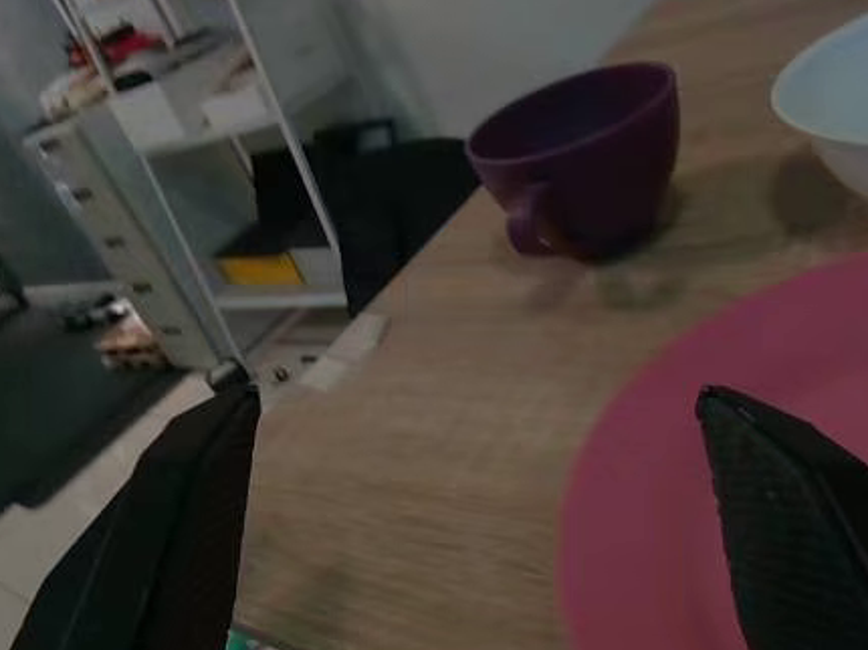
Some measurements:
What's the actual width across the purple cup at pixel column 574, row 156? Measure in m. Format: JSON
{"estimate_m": 0.074}
